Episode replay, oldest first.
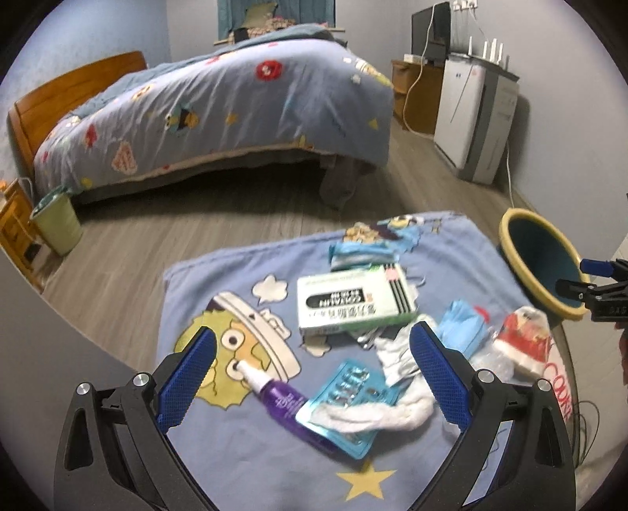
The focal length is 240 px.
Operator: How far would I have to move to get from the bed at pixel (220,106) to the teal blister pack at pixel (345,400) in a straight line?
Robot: It's about 77.8 centimetres.
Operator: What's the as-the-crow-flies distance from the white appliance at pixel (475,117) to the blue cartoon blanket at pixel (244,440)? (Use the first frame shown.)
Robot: Just about 121.5 centimetres.
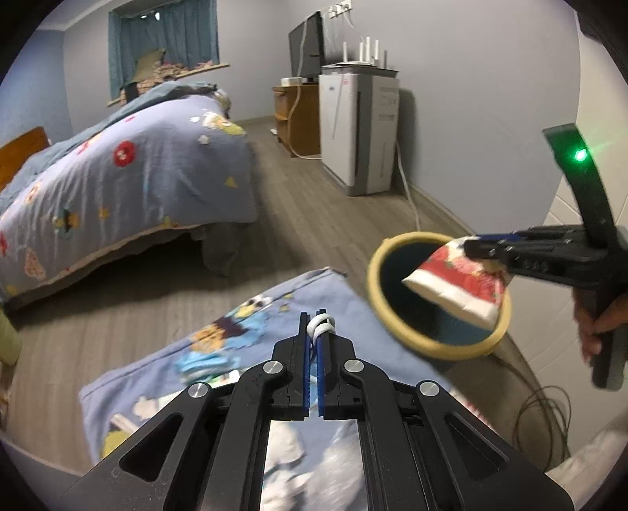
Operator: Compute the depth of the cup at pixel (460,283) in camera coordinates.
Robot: Maybe 18.8 centimetres.
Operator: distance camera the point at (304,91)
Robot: Estimated at 122.8 centimetres.
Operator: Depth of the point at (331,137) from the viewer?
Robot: Somewhere near 108.5 centimetres.
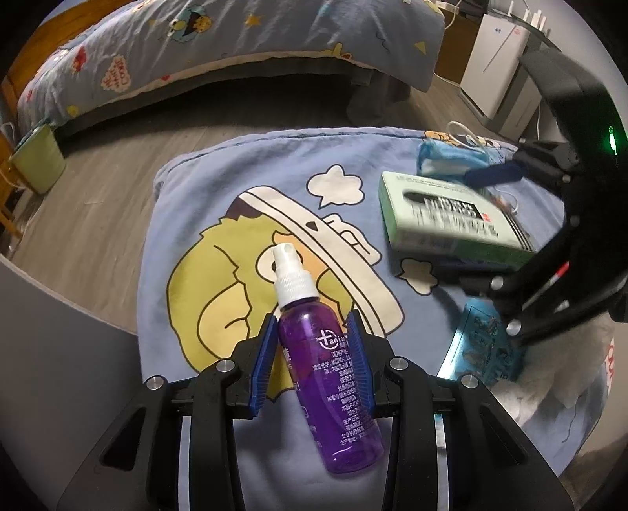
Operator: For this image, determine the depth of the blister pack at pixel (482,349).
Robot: 12.4 centimetres, roughly.
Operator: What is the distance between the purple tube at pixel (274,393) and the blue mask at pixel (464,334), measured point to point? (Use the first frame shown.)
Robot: About 20.2 centimetres, straight-line.
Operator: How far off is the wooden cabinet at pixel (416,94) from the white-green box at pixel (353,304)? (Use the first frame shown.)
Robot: About 156.5 centimetres, straight-line.
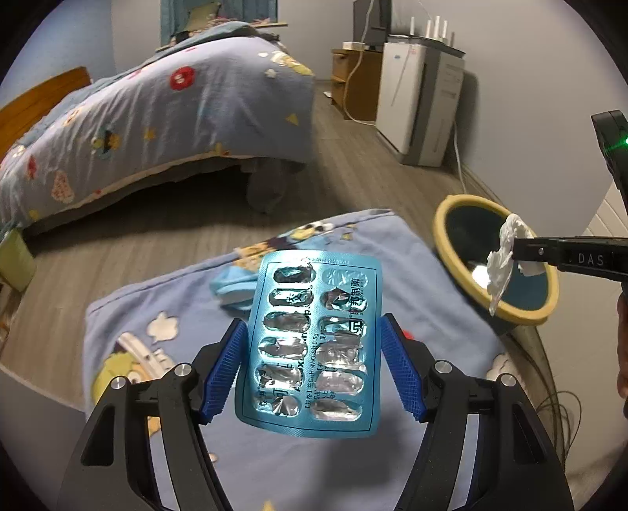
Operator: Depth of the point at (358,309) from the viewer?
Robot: It's 11.5 centimetres away.
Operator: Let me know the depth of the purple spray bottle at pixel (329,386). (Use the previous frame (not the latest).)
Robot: Close to 9.4 centimetres.
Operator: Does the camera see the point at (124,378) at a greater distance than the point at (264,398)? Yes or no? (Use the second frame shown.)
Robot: yes
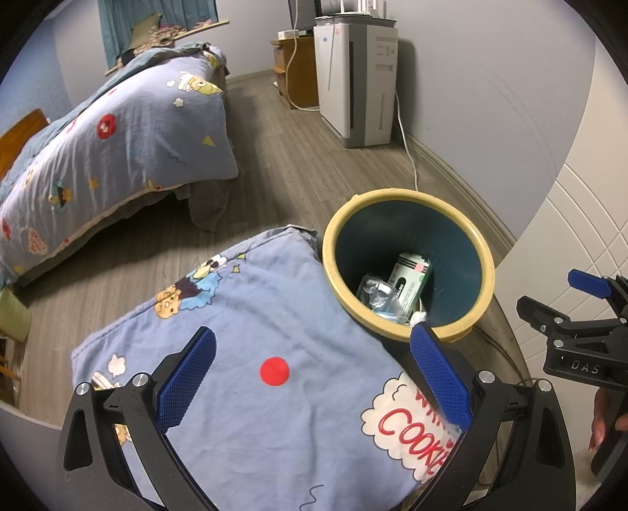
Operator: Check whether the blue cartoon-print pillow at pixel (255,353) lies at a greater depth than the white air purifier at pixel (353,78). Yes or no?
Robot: no
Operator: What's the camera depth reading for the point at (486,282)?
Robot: The point at (486,282) sits about 27.5 centimetres away.
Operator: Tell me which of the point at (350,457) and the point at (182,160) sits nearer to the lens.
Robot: That's the point at (350,457).
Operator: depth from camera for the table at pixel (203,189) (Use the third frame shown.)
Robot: I'd say 17.2 centimetres.
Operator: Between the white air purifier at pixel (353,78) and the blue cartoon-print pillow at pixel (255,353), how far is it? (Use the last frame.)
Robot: Straight line: 94.3 centimetres.
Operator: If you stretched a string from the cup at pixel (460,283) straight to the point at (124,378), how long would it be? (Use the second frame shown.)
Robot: Around 45.7 centimetres.
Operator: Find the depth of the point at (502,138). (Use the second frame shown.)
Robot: Estimated at 51.0 centimetres.
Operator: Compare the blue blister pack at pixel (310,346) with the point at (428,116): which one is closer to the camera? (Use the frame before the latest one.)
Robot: The closer one is the blue blister pack at pixel (310,346).
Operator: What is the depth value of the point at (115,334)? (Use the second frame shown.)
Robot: Estimated at 55.2 centimetres.
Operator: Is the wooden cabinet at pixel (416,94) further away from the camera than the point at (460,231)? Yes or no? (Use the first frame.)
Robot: yes
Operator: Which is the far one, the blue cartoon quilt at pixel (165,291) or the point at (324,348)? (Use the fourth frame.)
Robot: Looks like the blue cartoon quilt at pixel (165,291).
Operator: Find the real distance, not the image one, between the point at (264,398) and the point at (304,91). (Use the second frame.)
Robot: They're about 158.7 centimetres apart.
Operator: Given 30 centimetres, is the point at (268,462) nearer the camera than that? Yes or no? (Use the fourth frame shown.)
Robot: yes
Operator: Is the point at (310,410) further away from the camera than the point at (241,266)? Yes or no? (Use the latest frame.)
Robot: no
